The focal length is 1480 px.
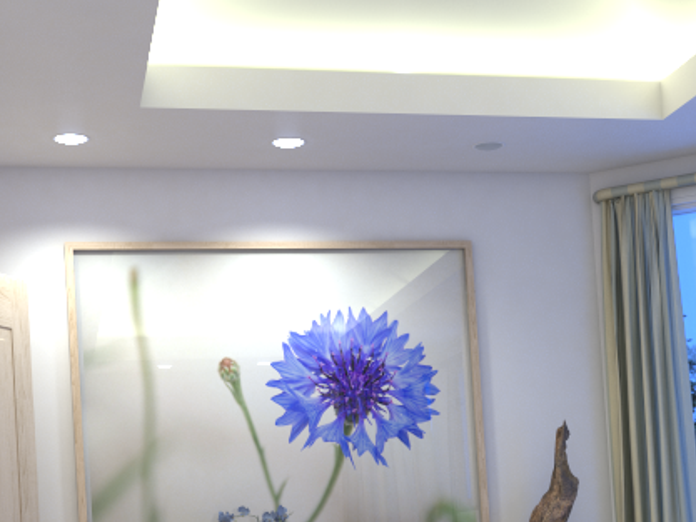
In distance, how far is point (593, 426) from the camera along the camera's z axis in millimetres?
6398

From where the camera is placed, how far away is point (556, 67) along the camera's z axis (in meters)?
5.89

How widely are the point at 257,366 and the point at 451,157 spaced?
1181 mm

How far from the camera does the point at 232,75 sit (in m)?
5.52

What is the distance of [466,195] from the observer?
21.3 ft

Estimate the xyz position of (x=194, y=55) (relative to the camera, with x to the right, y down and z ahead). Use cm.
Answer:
(-55, -73, 562)

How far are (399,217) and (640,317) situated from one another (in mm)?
1115

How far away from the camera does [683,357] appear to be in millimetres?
6243

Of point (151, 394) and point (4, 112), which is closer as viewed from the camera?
point (4, 112)

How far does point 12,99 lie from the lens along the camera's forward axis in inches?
208

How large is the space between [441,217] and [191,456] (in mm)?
1485

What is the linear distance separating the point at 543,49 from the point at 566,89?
18 cm

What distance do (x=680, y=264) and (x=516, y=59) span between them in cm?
125

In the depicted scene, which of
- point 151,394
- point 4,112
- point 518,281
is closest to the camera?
point 4,112

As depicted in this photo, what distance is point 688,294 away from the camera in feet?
20.9

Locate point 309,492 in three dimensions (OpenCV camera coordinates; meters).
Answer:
(-0.16, 0.95, 6.10)

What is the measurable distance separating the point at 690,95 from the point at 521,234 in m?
1.18

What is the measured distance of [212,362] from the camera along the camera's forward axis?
6129 mm

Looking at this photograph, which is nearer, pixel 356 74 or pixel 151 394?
pixel 356 74

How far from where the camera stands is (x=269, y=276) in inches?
246

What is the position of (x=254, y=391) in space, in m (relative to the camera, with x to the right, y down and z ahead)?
(-0.38, 0.54, 6.14)

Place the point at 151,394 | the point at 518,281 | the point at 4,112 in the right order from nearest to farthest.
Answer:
the point at 4,112, the point at 151,394, the point at 518,281
